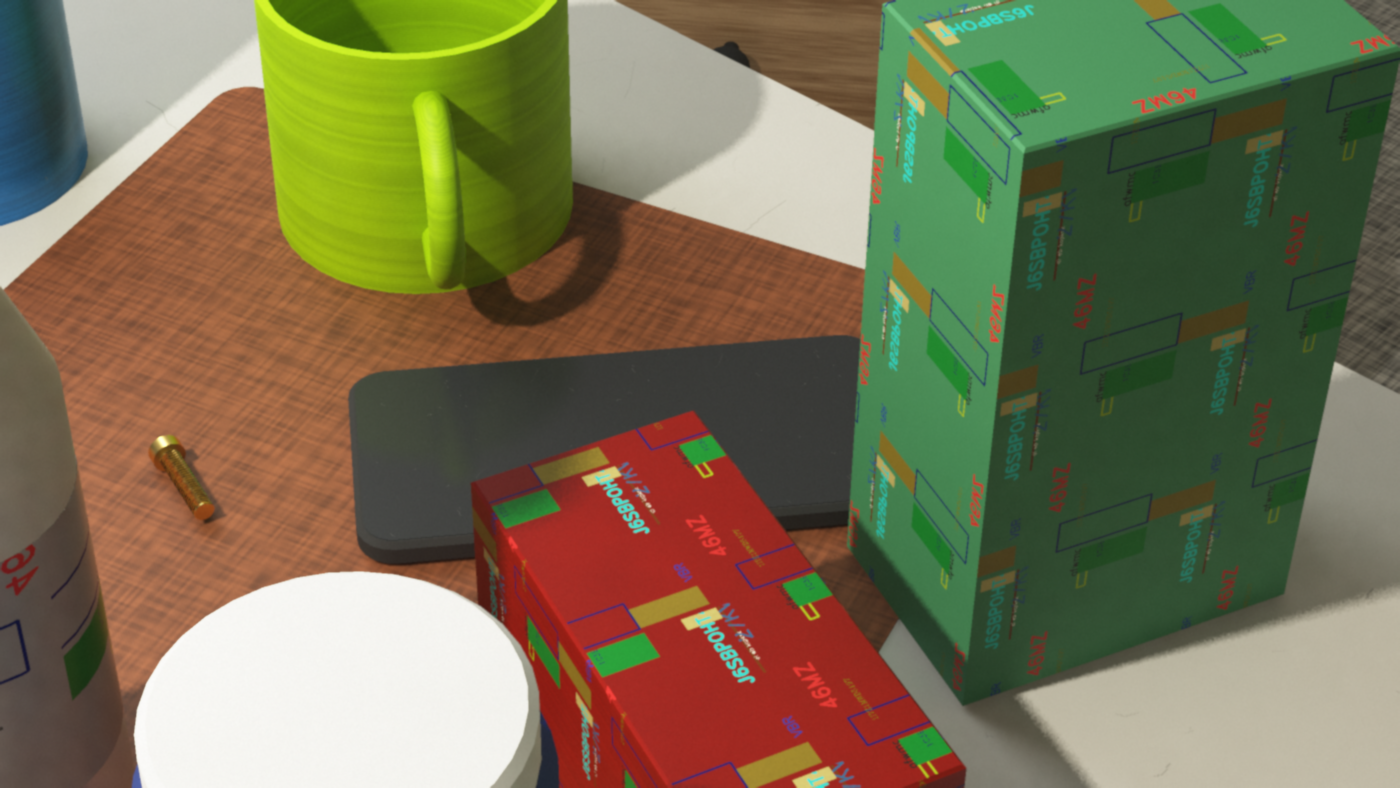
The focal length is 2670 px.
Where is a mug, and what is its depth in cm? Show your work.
Position in the image: (418, 136)
Edge pixels: (271, 148), (570, 141)
Span in the image = √((570 - 271)² + (148 - 141)²) = 299 px
Real span ≈ 8.8 cm
Depth = focal length · real span / span in the image = 2670 · 8.8 / 299 = 78.6 cm
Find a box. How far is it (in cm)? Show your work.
Position in the image: (1101, 313)
Edge pixels: (861, 333), (1333, 364)
Span in the image = √((1333 - 861)² + (364 - 333)²) = 473 px
Real span ≈ 11.5 cm
Depth = focal length · real span / span in the image = 2670 · 11.5 / 473 = 64.9 cm
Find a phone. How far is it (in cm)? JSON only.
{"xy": [587, 400], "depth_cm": 74.6}
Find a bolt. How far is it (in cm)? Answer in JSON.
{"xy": [180, 474], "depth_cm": 72.3}
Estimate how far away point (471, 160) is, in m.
0.768
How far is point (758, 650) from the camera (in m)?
0.589
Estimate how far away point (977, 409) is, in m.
0.615
